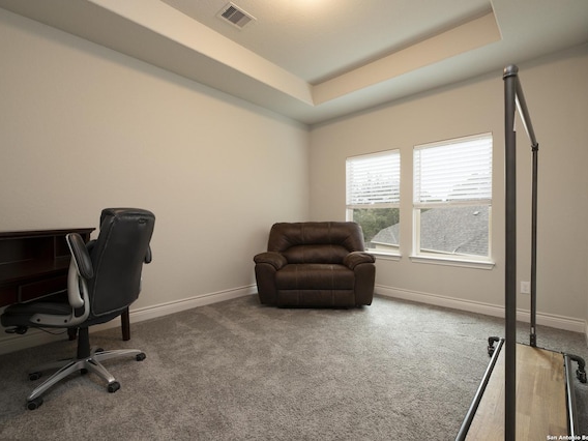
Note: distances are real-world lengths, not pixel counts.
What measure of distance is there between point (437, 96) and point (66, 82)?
397 cm

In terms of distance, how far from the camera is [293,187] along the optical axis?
4.75 m

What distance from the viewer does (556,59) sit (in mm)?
2722

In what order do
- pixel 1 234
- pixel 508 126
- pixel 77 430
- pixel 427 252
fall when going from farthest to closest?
pixel 427 252 → pixel 1 234 → pixel 77 430 → pixel 508 126

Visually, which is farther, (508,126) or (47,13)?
(47,13)

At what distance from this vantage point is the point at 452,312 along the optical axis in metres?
3.20

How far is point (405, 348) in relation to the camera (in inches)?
91.3

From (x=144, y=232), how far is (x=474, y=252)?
3454mm

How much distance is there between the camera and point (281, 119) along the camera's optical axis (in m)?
4.56

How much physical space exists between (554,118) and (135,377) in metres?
4.29

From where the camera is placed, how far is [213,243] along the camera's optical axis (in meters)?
3.73

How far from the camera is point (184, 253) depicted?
11.3 ft

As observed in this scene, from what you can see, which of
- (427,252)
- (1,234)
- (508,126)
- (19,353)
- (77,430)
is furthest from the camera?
(427,252)

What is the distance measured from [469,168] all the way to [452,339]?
1.99 meters

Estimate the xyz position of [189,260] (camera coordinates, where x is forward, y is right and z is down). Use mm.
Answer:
(3490, -1256, 482)

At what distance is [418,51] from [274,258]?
9.40ft

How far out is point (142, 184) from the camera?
3.11 metres

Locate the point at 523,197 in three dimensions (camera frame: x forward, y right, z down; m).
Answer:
(2.91, 2.43, -0.25)

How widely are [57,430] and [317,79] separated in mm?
4205

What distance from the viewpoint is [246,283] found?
409cm

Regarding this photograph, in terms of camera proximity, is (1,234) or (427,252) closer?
(1,234)

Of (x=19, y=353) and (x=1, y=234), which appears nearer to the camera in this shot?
(x=1, y=234)

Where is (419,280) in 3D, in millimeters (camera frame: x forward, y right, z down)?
(3667, 1658, 781)
